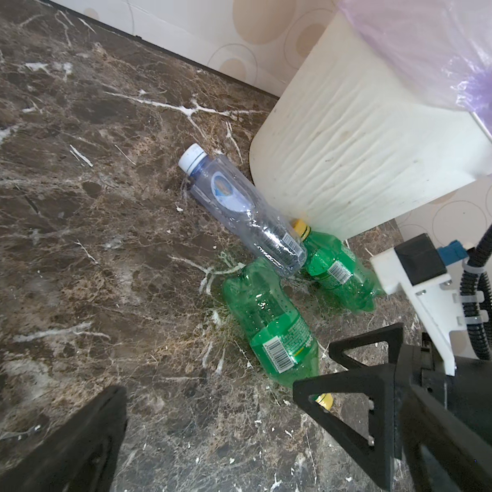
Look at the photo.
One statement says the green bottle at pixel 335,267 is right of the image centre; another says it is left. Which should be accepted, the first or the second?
the first
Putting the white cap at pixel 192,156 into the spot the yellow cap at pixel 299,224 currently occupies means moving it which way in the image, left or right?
right
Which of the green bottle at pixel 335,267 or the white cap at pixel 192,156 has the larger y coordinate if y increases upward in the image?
the white cap
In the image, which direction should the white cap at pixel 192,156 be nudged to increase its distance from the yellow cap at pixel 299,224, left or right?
left
